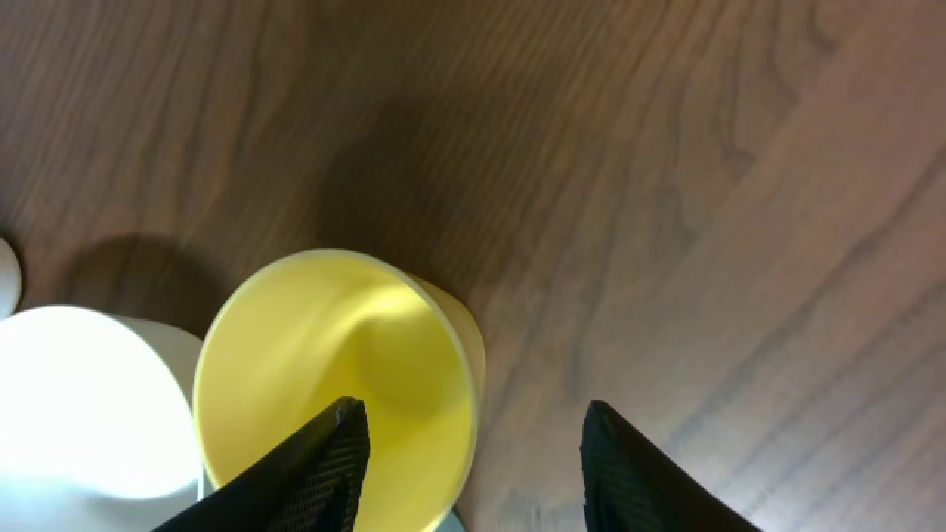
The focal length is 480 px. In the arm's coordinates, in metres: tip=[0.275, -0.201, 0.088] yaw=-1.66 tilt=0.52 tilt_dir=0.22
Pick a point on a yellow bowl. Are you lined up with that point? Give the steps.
Yellow bowl: pixel (352, 346)
Spot straight below the gripper: (511, 366)
Error right in the image ≈ -0.060 m
Error up in the image ≈ 0.009 m
Image right, in the arm's axes = (cos(yaw), sin(yaw)) = (cos(-1.66), sin(-1.66)) = (-0.089, -0.996)
Image up, in the arm's axes = (-sin(yaw), cos(yaw)) = (0.996, -0.089)
Move = error right × image right + error up × image up = -0.060 × (-0.089, -0.996) + 0.009 × (0.996, -0.089) = (0.014, 0.059) m
Goal = tip + move = (0.275, -0.201) + (0.014, 0.059) = (0.289, -0.142) m
Length of the move = √(0.014² + 0.059²) = 0.061 m
Lined up (within 0.02 m)? 0.061 ≥ 0.02, so no
